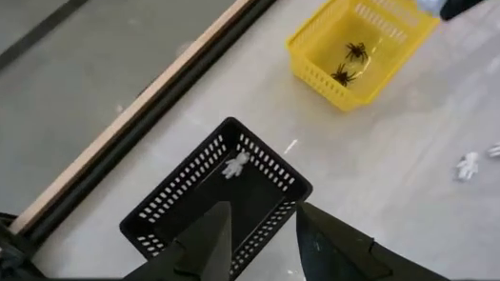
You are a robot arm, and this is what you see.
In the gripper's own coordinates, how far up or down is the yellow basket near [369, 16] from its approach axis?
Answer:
Up by 0.097 meters
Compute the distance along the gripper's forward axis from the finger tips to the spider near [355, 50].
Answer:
Around 0.323 meters
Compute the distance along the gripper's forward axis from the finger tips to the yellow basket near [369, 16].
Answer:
Around 0.343 meters
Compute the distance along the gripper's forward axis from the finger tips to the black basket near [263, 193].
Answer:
Around 0.214 meters
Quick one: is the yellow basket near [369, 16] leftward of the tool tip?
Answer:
No
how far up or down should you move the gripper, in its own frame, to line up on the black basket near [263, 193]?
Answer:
Down by 0.095 meters
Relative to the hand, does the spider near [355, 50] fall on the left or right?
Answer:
Right
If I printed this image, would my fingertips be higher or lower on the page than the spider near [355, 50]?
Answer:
Lower
